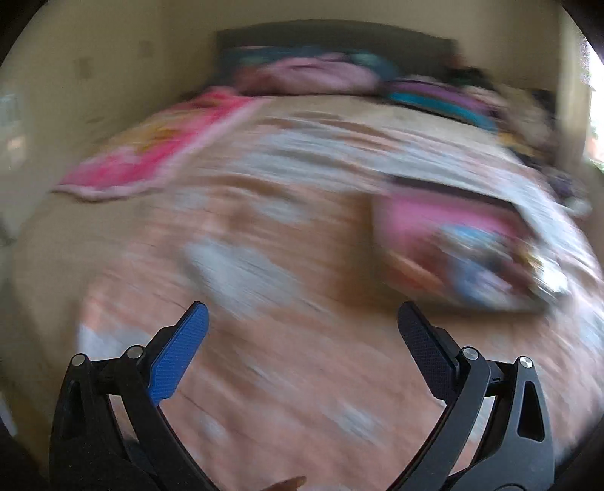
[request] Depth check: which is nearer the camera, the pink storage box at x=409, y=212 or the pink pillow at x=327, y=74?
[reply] The pink storage box
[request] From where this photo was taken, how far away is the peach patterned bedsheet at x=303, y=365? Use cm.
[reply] 17.6 centimeters
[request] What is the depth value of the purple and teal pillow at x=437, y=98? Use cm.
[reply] 84.6 centimeters
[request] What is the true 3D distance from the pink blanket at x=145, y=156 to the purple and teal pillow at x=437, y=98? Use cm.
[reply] 125.0 centimeters
